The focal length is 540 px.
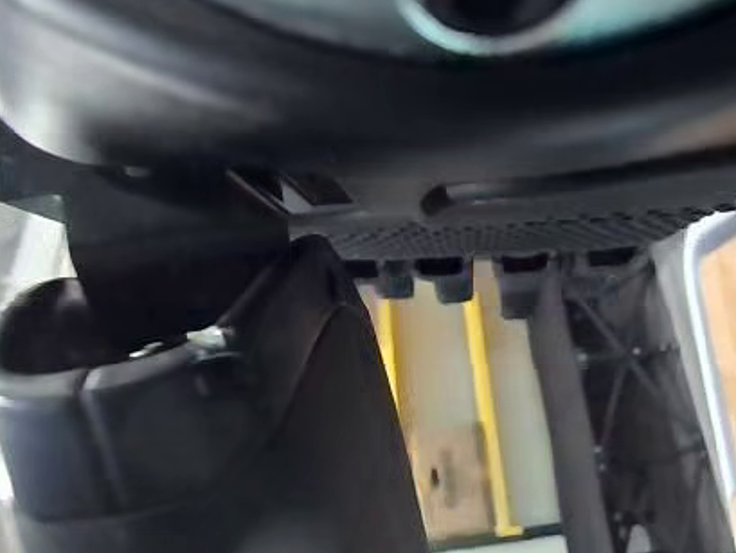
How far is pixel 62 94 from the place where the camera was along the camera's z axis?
57mm

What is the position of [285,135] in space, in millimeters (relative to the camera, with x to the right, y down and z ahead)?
(-8, -14, 57)

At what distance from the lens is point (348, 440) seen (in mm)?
68

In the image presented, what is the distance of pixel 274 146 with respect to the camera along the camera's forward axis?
0.058m

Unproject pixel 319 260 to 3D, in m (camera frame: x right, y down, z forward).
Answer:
(-0.006, -0.002, 0.075)

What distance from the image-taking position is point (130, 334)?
0.063 meters

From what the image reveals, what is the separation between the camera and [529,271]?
11.0 centimetres

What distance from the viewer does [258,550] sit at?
5.5 centimetres

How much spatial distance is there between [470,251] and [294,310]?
43mm

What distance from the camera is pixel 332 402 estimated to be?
2.63 inches

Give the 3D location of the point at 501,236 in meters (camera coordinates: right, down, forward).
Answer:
(0.021, -0.006, 0.084)

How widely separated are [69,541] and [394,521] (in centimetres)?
4.0

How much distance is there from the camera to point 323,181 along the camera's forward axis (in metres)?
0.065

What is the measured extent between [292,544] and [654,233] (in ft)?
0.231

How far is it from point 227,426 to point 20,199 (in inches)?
1.53

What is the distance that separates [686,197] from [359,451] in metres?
0.052

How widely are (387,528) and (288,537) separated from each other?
0.019 meters

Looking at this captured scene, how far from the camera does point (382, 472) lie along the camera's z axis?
0.074 meters
